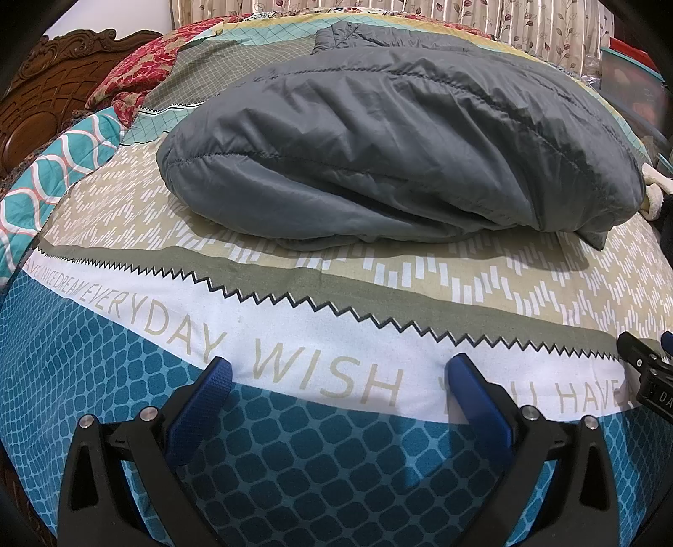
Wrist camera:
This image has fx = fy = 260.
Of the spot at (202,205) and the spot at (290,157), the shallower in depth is the spot at (290,157).
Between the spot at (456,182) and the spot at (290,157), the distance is 74mm.
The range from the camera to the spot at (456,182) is 98mm.
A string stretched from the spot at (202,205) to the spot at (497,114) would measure 159mm.
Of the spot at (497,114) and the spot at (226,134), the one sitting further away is the spot at (226,134).
